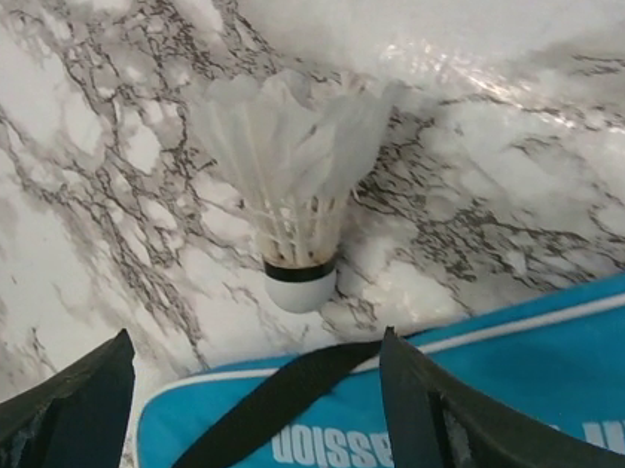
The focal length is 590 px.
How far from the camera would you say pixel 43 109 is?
307 mm

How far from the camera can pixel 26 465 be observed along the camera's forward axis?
0.266 ft

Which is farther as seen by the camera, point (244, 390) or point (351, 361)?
point (244, 390)

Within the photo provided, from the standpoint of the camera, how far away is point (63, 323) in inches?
12.61

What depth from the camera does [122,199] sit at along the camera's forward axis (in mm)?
283

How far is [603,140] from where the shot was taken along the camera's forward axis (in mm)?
173

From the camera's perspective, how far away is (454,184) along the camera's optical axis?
197 mm

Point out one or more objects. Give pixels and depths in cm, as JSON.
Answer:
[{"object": "white shuttlecock", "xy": [293, 187], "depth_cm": 18.0}]

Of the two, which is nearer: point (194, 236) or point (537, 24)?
point (537, 24)

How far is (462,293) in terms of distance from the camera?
0.653 feet

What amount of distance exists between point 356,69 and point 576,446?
0.159 metres

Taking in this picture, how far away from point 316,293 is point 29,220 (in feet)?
0.670

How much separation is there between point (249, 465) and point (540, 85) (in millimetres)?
176

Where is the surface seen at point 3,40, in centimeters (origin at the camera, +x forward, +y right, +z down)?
(31.9, -17.1, -10.7)

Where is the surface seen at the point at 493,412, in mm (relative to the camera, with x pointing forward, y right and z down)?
(94, 29, 29)

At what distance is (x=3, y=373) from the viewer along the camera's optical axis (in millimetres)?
362

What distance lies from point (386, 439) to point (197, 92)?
0.522 feet

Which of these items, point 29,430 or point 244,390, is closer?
point 29,430
